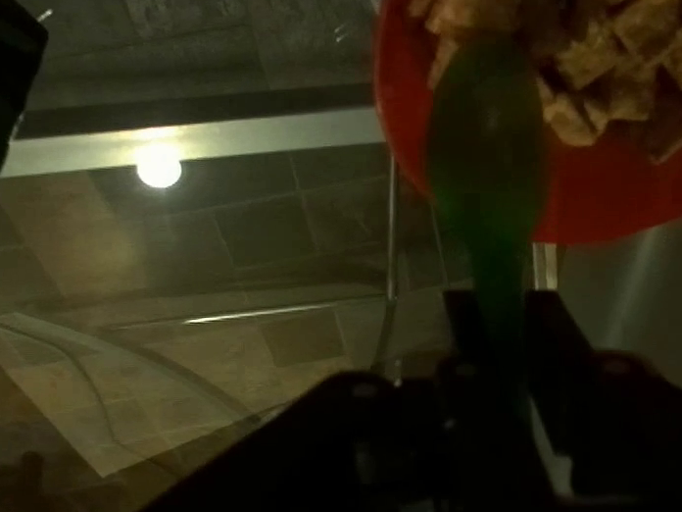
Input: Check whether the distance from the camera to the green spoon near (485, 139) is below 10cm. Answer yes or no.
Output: no
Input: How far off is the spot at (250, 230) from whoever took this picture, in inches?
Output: approximately 52.7in
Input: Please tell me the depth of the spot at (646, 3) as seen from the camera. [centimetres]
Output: approximately 16.9cm
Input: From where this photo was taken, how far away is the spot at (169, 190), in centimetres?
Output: approximately 125.7cm
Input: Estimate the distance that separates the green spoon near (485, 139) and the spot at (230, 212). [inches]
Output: approximately 45.7in
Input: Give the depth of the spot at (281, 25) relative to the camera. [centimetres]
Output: approximately 104.7cm
